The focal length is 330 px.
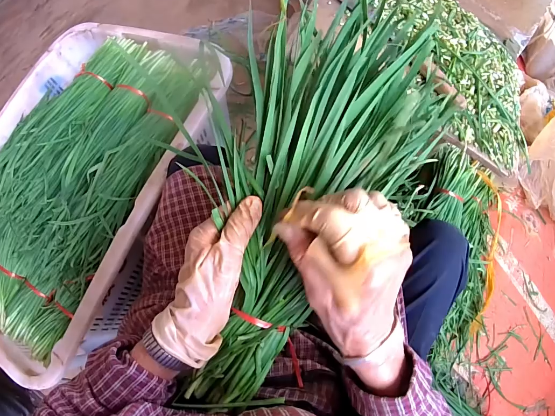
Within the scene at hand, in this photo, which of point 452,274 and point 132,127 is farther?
point 132,127

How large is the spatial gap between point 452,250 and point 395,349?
8.83 inches

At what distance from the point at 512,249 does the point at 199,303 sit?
3.094 feet

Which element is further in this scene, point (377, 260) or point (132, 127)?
point (132, 127)

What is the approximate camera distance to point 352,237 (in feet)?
0.657

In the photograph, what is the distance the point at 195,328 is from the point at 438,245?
0.338m

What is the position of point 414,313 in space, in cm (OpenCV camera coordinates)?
(18.7, 13.3, 39.7)

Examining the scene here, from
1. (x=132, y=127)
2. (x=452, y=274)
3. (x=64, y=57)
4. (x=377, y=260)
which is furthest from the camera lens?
(x=64, y=57)

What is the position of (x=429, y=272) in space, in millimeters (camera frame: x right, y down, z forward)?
(208, 81, 409)

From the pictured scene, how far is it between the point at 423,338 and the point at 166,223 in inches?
14.76

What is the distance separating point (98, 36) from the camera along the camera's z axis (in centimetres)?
59.6

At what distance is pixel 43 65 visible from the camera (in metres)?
0.578

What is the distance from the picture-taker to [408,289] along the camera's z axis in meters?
0.415

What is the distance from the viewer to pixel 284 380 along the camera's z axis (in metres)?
0.363

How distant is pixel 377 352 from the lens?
23.3 centimetres

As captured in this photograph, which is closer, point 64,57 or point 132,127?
point 132,127

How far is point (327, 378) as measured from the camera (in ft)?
1.169

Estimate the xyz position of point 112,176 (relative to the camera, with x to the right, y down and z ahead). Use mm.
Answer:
(-260, -54, 481)

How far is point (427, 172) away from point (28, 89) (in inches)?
37.38

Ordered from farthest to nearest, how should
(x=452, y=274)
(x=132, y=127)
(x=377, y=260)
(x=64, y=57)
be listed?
1. (x=64, y=57)
2. (x=132, y=127)
3. (x=452, y=274)
4. (x=377, y=260)

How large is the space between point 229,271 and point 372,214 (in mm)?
117

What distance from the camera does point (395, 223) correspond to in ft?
0.738

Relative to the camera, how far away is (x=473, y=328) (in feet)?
2.316
